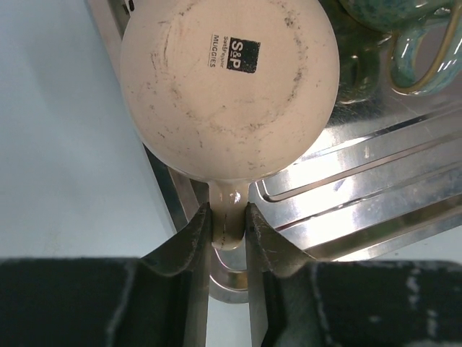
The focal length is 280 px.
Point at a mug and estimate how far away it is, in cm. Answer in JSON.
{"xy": [229, 82], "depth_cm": 9.8}
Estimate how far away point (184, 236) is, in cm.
9.8
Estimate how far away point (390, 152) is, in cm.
20.7
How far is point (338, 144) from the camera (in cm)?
20.1
